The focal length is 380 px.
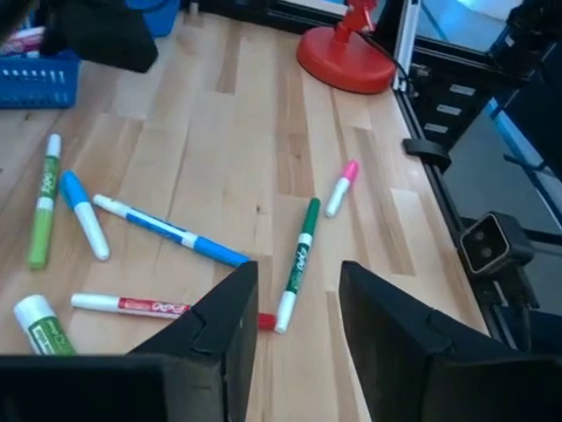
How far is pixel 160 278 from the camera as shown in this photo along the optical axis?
0.273m

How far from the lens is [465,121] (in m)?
0.732

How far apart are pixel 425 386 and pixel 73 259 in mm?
265

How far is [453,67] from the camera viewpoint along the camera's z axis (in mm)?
657

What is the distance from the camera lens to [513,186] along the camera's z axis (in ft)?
6.856

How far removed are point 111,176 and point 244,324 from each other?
290 mm

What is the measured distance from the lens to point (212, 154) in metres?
0.375

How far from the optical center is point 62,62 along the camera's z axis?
324 millimetres

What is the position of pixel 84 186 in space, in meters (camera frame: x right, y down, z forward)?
(-0.163, -0.020, 0.308)

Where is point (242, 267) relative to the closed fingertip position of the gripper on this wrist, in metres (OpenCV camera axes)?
(-0.016, -0.005, -0.009)

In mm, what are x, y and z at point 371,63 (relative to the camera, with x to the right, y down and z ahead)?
(130, -211, 551)

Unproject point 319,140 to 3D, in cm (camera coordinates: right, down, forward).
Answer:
(4.3, -8.1, 43.7)

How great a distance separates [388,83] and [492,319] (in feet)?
1.177

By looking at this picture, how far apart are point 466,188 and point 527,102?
0.937 metres

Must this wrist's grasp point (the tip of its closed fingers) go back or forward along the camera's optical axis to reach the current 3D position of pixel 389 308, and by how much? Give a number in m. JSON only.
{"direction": "back", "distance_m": 0.034}

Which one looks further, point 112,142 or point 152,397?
point 112,142

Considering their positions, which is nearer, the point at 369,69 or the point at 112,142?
the point at 112,142

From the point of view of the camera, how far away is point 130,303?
24.8 cm

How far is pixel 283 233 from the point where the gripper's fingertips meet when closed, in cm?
22.2

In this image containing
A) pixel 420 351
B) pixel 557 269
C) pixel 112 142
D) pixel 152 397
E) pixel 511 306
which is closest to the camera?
pixel 152 397

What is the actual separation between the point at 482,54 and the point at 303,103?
421 millimetres

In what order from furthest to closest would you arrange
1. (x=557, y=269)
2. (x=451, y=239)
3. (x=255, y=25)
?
(x=557, y=269), (x=255, y=25), (x=451, y=239)

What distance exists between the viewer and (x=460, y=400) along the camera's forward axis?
0.053m

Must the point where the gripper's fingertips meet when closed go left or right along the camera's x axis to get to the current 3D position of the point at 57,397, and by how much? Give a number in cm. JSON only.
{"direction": "left", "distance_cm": 2.7}

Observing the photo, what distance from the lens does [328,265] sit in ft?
1.052

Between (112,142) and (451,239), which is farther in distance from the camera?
(451,239)

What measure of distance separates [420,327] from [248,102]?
416mm
